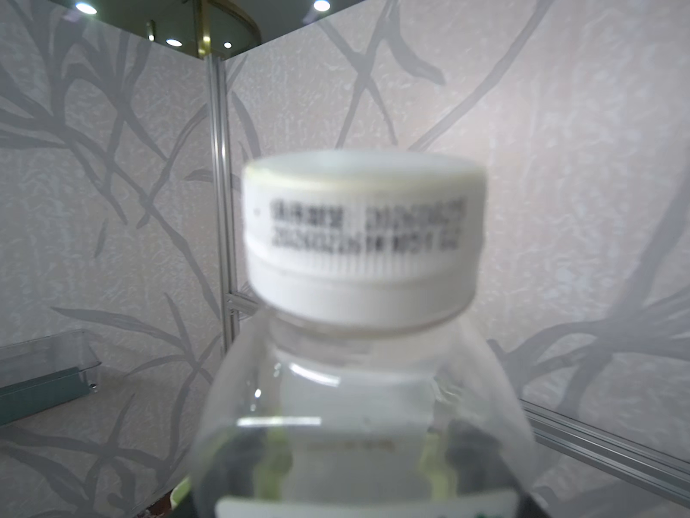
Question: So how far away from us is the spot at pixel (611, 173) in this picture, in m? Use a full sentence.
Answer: Relative to the camera, the spot at pixel (611, 173) sits at a depth of 0.315 metres.

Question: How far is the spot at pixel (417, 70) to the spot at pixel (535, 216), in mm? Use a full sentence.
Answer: Between the spot at pixel (417, 70) and the spot at pixel (535, 216), the distance is 258 millimetres.

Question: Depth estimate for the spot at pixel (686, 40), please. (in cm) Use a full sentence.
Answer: Seen from the camera, the spot at pixel (686, 40) lies at a depth of 26.9 centimetres.

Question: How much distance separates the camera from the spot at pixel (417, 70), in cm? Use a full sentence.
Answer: The distance from the camera to the spot at pixel (417, 70) is 42.9 centimetres.

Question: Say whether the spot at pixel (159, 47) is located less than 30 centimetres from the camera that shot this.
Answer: No

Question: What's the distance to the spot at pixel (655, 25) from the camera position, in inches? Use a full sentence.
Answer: From the lens, the spot at pixel (655, 25) is about 11.0 inches away.

